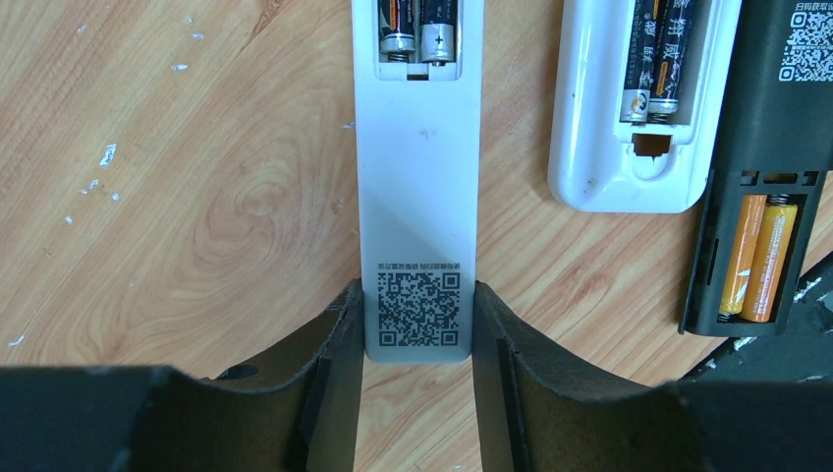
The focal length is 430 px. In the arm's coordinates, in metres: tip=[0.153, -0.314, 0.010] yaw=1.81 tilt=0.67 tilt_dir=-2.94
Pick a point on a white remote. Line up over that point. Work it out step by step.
White remote: pixel (604, 147)
Spot straight below the gripper: (420, 289)
Gap right in the picture ≈ 0.052 m
Gap up in the picture ≈ 0.050 m
Picture right, in the arm's axes = (cos(yaw), sin(yaw)) = (cos(1.81), sin(1.81)) = (-0.237, 0.972)
Picture up, in the arm's axes = (-sin(yaw), cos(yaw)) = (-0.972, -0.237)
Move = gap right × picture right + gap up × picture up = 0.052 × (-0.237, 0.972) + 0.050 × (-0.972, -0.237) = (-0.061, 0.039) m
New position = tip + move = (0.153, -0.314) + (-0.061, 0.039) = (0.092, -0.275) m
Length of the move = √((-0.061)² + 0.039²) = 0.072 m
Lined up before moving (within 0.02 m)? 0.072 ≥ 0.02, so no
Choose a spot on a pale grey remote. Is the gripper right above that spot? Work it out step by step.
Pale grey remote: pixel (419, 187)
Spot straight below the gripper: (420, 289)
Gap right in the picture ≈ -0.001 m
Gap up in the picture ≈ 0.037 m
Picture right, in the arm's axes = (cos(yaw), sin(yaw)) = (cos(1.81), sin(1.81)) = (-0.237, 0.972)
Picture up, in the arm's axes = (-sin(yaw), cos(yaw)) = (-0.972, -0.237)
Move = gap right × picture right + gap up × picture up = -0.001 × (-0.237, 0.972) + 0.037 × (-0.972, -0.237) = (-0.036, -0.010) m
New position = tip + move = (0.153, -0.314) + (-0.036, -0.010) = (0.117, -0.324) m
Length of the move = √((-0.036)² + (-0.010)²) = 0.037 m
Lined up (within 0.02 m)? 0.037 ≥ 0.02, so no
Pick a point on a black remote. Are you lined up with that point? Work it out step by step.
Black remote: pixel (776, 118)
Spot straight below the gripper: (420, 289)
Gap right in the picture ≈ 0.108 m
Gap up in the picture ≈ 0.060 m
Picture right, in the arm's axes = (cos(yaw), sin(yaw)) = (cos(1.81), sin(1.81)) = (-0.237, 0.972)
Picture up, in the arm's axes = (-sin(yaw), cos(yaw)) = (-0.972, -0.237)
Move = gap right × picture right + gap up × picture up = 0.108 × (-0.237, 0.972) + 0.060 × (-0.972, -0.237) = (-0.084, 0.091) m
New position = tip + move = (0.153, -0.314) + (-0.084, 0.091) = (0.069, -0.223) m
Length of the move = √((-0.084)² + 0.091²) = 0.124 m
Lined up (within 0.02 m)? 0.124 ≥ 0.02, so no
